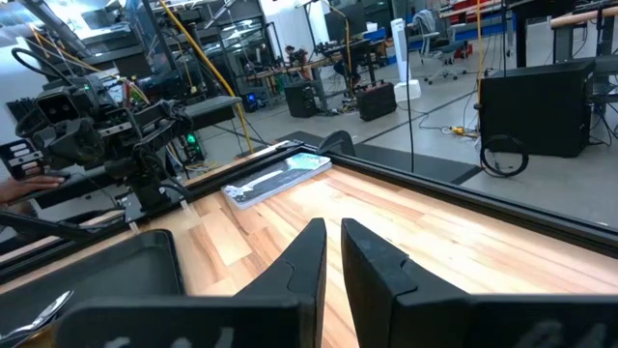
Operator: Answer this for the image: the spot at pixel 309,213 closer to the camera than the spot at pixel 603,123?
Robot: Yes
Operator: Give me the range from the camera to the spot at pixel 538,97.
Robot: 2.0 m
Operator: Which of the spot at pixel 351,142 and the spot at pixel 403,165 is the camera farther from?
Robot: The spot at pixel 403,165
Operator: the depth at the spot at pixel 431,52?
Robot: 5.3 m
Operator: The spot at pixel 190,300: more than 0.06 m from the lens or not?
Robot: No
